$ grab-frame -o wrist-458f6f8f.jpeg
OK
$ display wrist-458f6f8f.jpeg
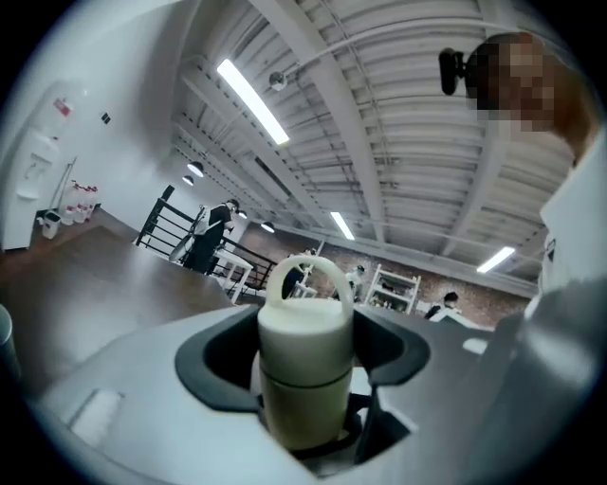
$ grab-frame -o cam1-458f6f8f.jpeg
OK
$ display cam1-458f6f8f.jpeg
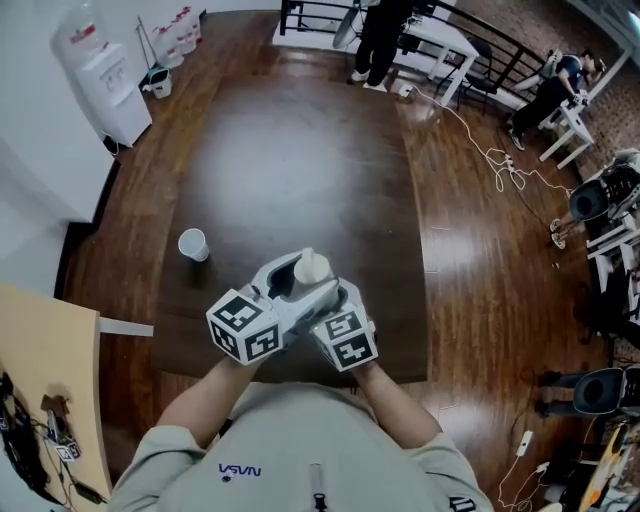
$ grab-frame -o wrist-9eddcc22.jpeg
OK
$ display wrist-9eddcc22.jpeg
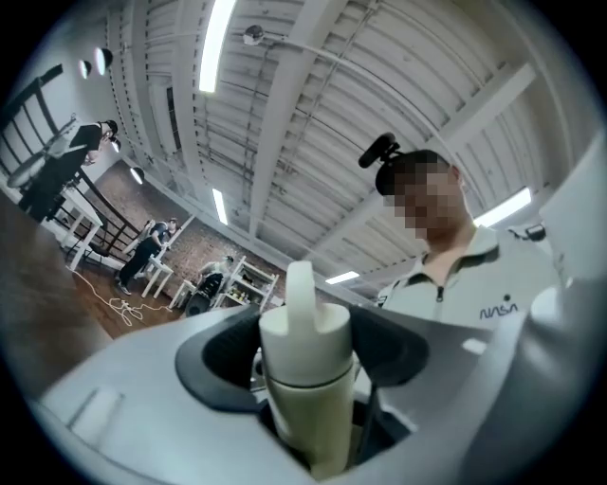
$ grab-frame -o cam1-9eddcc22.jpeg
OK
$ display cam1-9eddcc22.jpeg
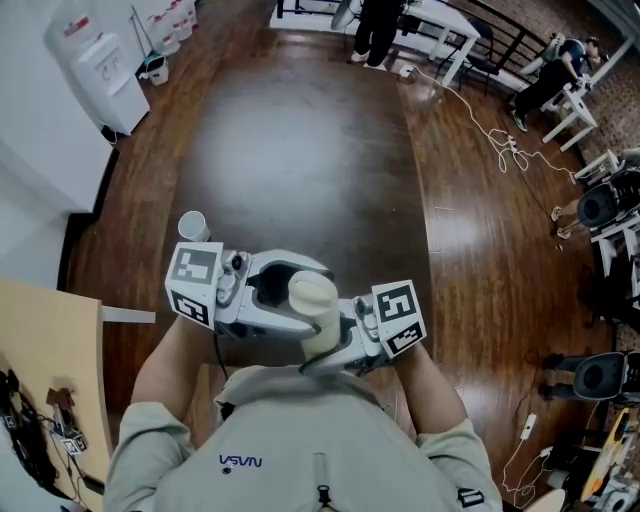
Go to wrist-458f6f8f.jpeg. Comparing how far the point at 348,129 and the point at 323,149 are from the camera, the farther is the point at 323,149.
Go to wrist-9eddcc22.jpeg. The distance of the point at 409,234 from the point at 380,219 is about 2.1 feet.
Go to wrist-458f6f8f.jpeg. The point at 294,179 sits 10.5 feet from the camera.
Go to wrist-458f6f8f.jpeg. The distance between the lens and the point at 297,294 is 14.2 feet.
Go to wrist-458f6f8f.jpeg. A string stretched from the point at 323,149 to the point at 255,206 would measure 12.5 feet.
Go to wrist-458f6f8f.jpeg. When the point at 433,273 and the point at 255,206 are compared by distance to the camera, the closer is the point at 433,273.
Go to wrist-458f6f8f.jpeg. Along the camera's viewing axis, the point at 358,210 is 11.0 feet out.
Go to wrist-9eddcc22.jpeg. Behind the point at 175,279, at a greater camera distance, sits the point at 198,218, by 2.7 feet.
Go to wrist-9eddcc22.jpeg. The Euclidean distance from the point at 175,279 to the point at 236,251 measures 6.0 feet.
